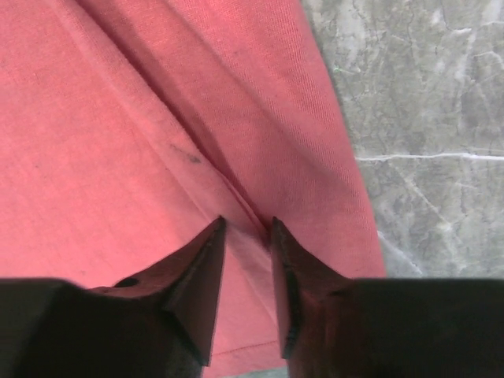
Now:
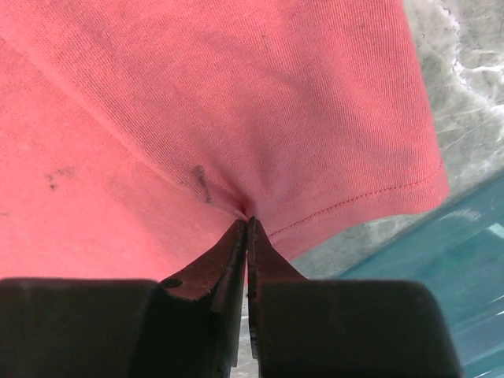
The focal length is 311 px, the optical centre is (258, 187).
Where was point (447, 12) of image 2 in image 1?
[414, 265]
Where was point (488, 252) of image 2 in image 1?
out of view
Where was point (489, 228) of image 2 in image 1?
out of view
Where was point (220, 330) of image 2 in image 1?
on the gripper
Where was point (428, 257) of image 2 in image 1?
out of view
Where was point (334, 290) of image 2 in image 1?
on the gripper
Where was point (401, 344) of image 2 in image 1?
on the gripper
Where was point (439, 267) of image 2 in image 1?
out of view
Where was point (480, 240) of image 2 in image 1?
out of view
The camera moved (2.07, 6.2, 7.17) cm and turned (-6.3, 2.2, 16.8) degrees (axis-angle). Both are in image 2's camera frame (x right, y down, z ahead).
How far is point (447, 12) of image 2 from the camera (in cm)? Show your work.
Same point in image 1: (414, 265)
Lens distortion: small
Corrected for the turn = (414, 265) rotated by (6.3, -2.2, -16.8) degrees = (408, 184)
Disparity in y = 184 - 12 = 172 px
Pixels from centre = 184 - 187 = -3 px
Depth = (focal length · move down - pixels from centre · move ahead) / disparity = (311 · 6.2 - (-3) · 7.17) / 172 = (1928.2 - (-21.51)) / 172 = 1949.71 / 172 = 11.3 cm
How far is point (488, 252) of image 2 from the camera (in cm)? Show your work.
Same point in image 1: out of view, so can't triangulate
Depth ≈ 22.8 cm
